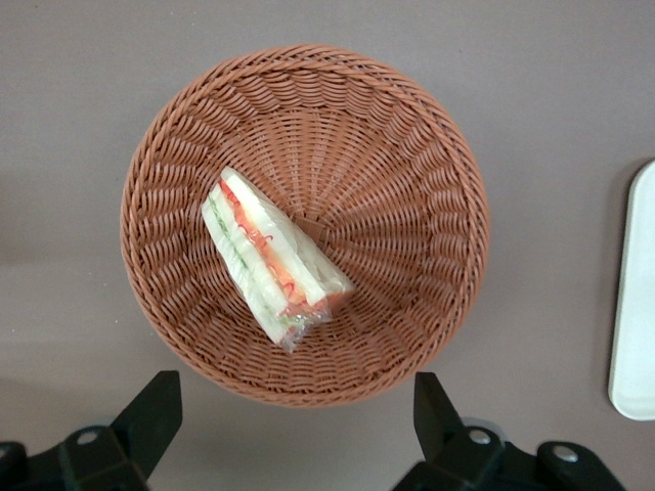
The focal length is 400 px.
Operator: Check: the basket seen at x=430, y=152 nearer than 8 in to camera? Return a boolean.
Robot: False
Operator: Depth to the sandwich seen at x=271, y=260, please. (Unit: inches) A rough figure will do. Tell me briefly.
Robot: Roughly 11 in.
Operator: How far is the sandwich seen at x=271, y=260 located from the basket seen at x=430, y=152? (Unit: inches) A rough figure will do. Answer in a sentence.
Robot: I get 6 in.
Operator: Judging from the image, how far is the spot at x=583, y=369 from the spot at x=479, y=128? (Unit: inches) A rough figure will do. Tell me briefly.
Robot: Straight line: 11 in.
